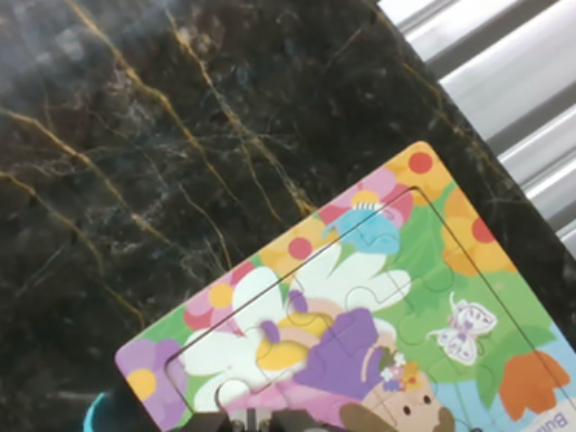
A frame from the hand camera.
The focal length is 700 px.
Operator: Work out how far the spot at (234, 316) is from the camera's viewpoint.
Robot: 267 millimetres
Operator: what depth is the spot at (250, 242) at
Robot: 273 millimetres
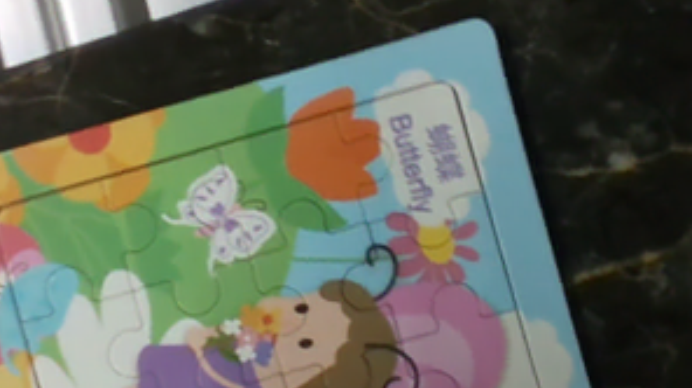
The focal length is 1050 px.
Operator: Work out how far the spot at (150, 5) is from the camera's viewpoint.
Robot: 277 millimetres
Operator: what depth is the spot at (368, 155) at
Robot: 267 millimetres
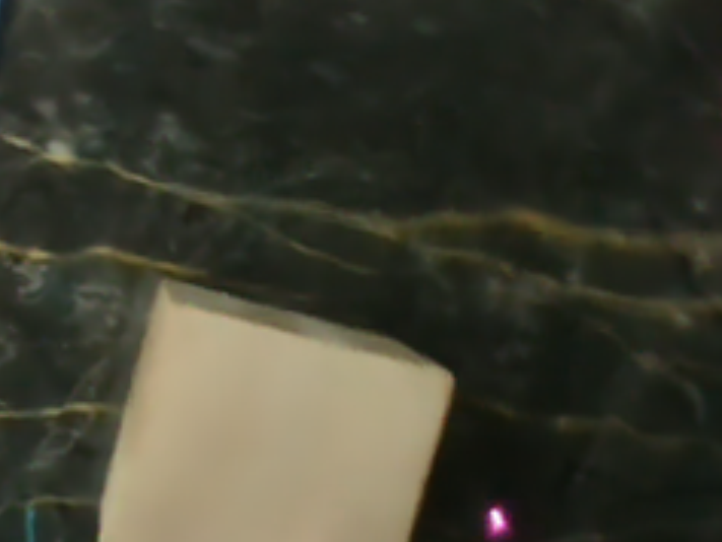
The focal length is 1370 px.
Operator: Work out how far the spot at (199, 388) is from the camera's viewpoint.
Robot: 273 millimetres
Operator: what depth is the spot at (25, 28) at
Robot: 320 millimetres
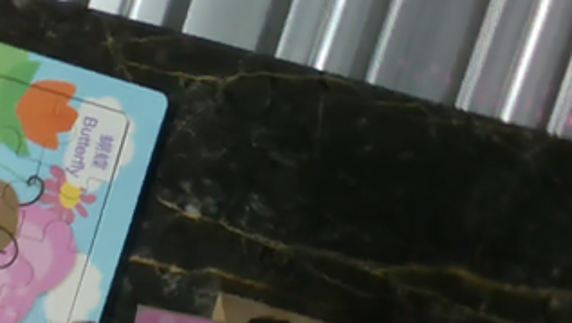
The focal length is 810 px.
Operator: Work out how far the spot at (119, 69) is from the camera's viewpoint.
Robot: 330 millimetres
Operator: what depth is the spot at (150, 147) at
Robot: 331 millimetres
